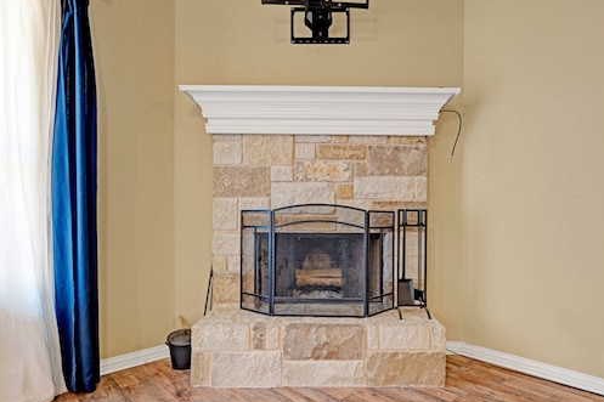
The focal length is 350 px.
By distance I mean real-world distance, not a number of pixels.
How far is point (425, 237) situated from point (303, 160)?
0.96 metres

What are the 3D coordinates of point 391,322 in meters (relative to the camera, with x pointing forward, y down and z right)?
(2.01, 0.71, 0.53)

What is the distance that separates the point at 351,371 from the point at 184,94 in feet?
6.87

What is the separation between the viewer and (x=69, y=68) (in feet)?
6.81

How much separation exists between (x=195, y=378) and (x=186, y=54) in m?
2.13

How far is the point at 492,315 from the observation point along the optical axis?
2297 millimetres

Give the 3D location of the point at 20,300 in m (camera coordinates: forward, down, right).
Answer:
(1.88, 0.51, -1.41)

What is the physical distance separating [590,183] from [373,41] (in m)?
1.65

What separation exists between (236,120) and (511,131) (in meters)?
1.80

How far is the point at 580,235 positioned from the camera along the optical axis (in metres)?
1.95

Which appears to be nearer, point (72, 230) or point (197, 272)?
point (72, 230)

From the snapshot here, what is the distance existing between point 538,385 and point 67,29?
11.0ft

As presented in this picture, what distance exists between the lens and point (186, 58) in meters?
2.61

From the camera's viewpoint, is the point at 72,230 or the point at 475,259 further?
the point at 475,259

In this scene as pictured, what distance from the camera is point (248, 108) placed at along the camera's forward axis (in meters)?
2.33

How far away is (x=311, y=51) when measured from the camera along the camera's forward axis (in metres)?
2.54

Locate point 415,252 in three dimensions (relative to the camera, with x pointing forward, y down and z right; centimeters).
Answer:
(238, 35, 79)

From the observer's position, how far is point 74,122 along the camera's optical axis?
2.06 meters

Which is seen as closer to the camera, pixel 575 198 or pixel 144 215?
pixel 575 198

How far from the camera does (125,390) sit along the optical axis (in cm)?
205

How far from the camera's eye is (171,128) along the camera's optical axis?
8.51 feet
